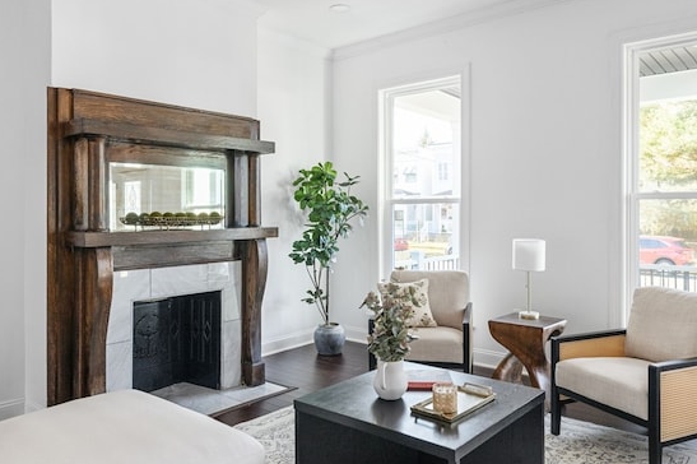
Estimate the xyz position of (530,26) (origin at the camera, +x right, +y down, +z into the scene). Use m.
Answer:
(1.46, -1.65, 4.36)

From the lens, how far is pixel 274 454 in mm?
2961

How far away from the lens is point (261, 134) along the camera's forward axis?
505 centimetres

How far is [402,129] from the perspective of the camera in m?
5.43

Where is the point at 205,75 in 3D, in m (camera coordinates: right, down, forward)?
(-1.08, -1.18, 4.18)

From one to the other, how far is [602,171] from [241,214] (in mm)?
2713

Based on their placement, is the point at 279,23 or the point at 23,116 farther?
the point at 279,23

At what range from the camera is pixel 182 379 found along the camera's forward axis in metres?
4.26

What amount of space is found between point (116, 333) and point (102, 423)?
1.44m

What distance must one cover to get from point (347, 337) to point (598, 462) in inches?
124

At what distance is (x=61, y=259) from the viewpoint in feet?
10.9

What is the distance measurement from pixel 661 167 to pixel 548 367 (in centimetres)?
165

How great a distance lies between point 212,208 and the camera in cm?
409

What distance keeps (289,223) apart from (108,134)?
7.43 feet

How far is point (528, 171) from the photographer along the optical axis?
173 inches

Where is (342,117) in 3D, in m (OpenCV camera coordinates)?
(-0.07, -1.19, 5.71)

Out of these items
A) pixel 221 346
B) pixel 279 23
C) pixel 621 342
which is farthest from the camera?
pixel 279 23

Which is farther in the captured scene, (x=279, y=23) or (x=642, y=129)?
(x=279, y=23)

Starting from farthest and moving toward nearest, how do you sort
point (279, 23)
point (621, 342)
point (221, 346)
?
1. point (279, 23)
2. point (221, 346)
3. point (621, 342)

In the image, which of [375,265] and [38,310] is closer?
[38,310]

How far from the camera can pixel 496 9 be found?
4.50 metres

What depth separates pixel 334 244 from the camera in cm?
512

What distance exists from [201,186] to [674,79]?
349cm
